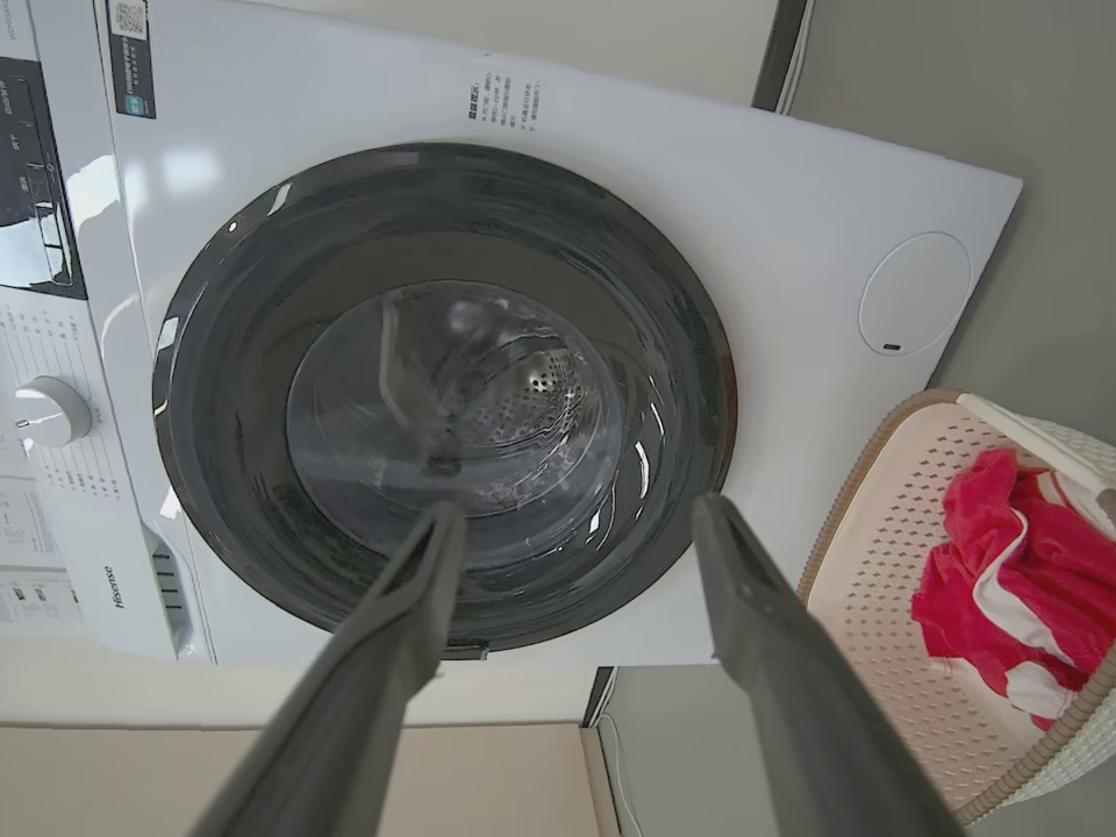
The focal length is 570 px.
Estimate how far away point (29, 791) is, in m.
1.120
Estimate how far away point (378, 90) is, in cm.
36.9
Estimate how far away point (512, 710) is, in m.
1.493
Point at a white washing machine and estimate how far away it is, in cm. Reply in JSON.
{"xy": [426, 271], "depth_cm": 42.7}
